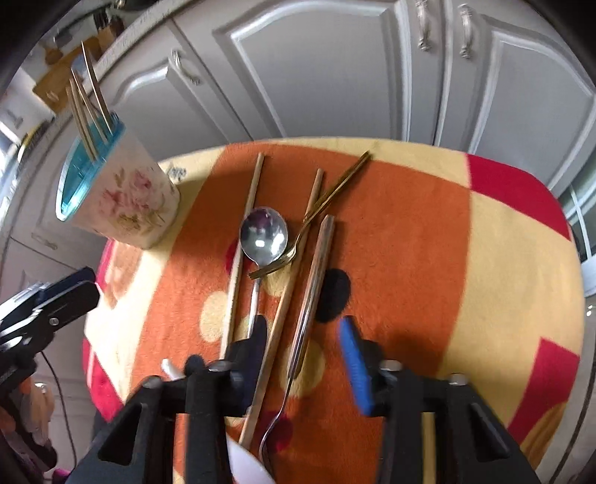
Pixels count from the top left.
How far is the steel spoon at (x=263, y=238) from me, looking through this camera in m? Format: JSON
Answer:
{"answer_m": 0.163}
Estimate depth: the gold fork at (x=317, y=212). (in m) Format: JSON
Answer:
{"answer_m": 0.168}
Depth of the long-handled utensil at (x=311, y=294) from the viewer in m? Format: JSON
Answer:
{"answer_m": 0.149}
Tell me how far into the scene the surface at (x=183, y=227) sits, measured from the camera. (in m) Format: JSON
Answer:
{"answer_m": 0.219}
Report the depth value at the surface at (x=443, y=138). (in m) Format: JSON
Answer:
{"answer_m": 0.366}
